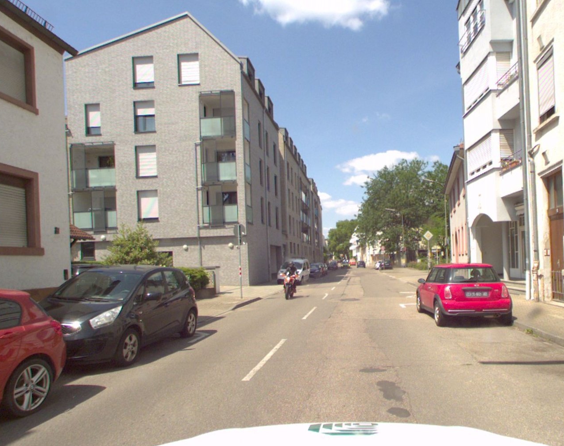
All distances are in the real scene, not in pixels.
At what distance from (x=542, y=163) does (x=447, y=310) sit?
5708 millimetres

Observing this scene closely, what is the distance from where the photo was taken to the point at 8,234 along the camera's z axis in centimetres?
1002

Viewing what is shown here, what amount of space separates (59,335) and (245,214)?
22792mm

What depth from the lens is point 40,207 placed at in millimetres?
10741

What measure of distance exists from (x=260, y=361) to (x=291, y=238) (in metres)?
40.3

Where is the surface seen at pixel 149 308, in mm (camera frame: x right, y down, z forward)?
(-2400, 1595, 8293)

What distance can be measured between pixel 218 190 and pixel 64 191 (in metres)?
19.3

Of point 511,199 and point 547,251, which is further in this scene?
point 511,199

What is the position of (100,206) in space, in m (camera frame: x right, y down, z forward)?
(-12.39, -0.99, 32.28)

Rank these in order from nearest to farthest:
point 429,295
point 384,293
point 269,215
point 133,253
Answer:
point 429,295 → point 384,293 → point 133,253 → point 269,215

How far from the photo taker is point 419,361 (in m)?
6.14

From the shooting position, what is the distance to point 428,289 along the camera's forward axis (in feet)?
33.7

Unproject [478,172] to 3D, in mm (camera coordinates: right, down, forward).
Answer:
(8014, -2030, 16693)

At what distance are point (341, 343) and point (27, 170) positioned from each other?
788cm

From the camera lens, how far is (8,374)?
4788 millimetres

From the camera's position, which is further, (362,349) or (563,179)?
(563,179)

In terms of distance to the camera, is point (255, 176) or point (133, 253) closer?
point (133, 253)

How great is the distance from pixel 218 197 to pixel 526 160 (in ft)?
64.5

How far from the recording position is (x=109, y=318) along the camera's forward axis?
7.18 m

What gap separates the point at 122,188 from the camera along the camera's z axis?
29798 millimetres

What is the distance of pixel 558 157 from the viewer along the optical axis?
34.5ft

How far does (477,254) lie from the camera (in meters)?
18.6

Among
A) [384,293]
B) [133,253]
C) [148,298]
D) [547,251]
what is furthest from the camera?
[133,253]
